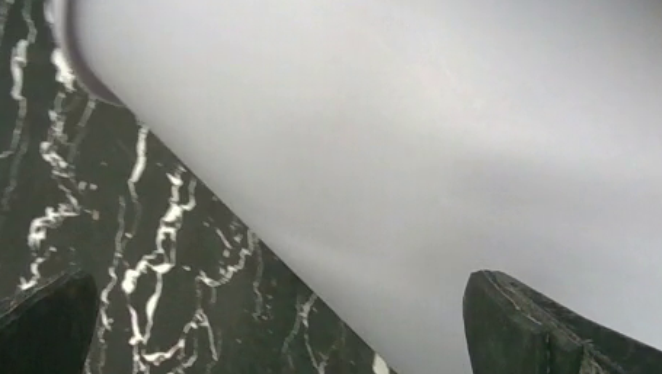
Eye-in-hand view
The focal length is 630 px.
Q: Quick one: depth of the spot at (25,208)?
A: 553mm
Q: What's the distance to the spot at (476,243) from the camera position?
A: 214mm
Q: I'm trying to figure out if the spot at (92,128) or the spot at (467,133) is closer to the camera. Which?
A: the spot at (467,133)
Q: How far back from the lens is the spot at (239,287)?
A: 479mm
